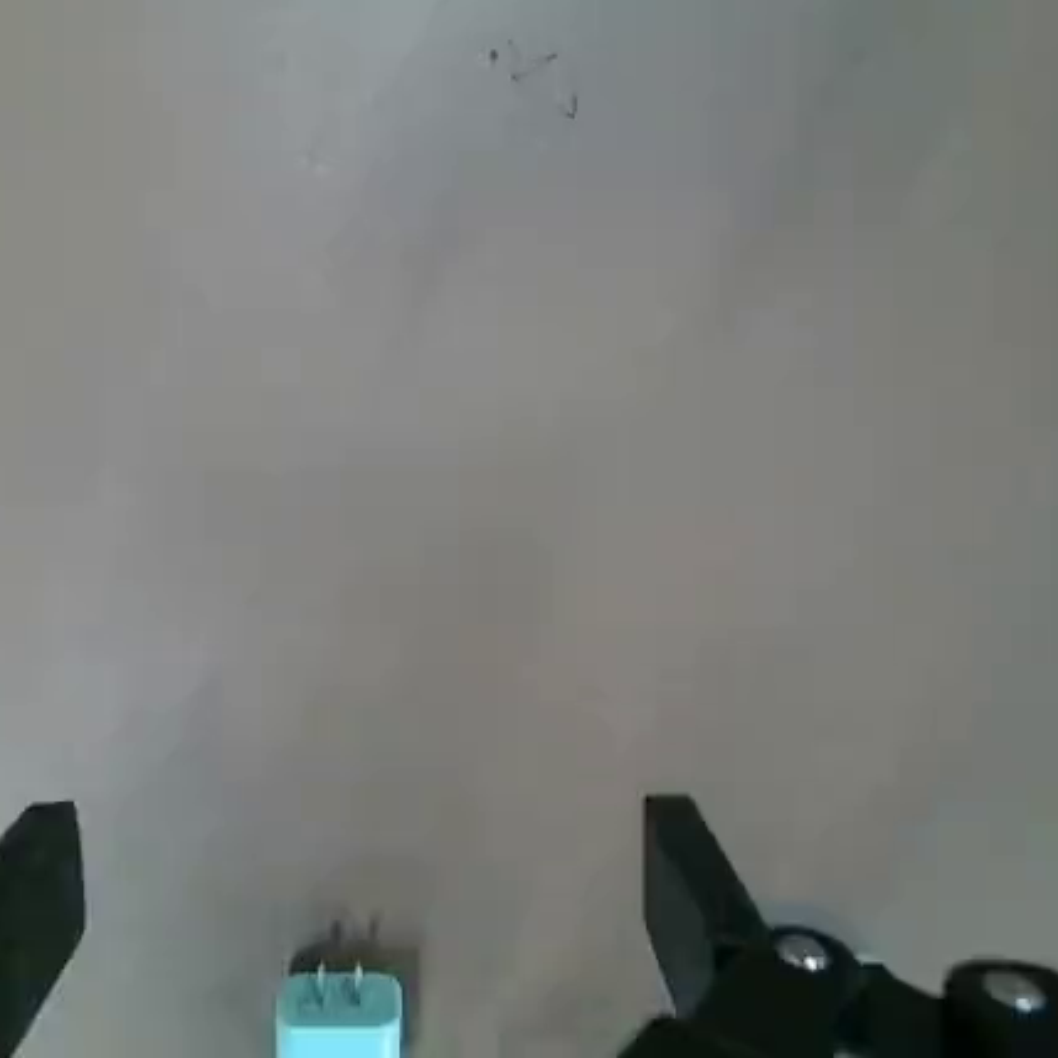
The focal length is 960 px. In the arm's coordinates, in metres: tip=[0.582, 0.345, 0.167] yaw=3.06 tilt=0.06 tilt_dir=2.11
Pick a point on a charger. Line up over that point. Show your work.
Charger: pixel (348, 1009)
Going straight down, the gripper lands at: (380, 556)
Offset right in the picture ~ -0.012 m
Offset up in the picture ~ -0.155 m
Picture right, in the arm's axes = (cos(yaw), sin(yaw)) = (cos(3.06), sin(3.06)) = (-0.997, 0.082)
Picture up, in the arm's axes = (-sin(yaw), cos(yaw)) = (-0.082, -0.997)
Move = offset right * picture right + offset up * picture up = -0.012 * (-0.997, 0.082) + (-0.155) * (-0.082, -0.997) = (0.025, 0.154) m
Goal = tip + move = (0.582, 0.345) + (0.025, 0.154) = (0.607, 0.499) m
Length of the move = sqrt(0.025**2 + 0.154**2) = 0.156 m
Lined up before the move (within 0.02 m)? 0.156 >= 0.02, so no
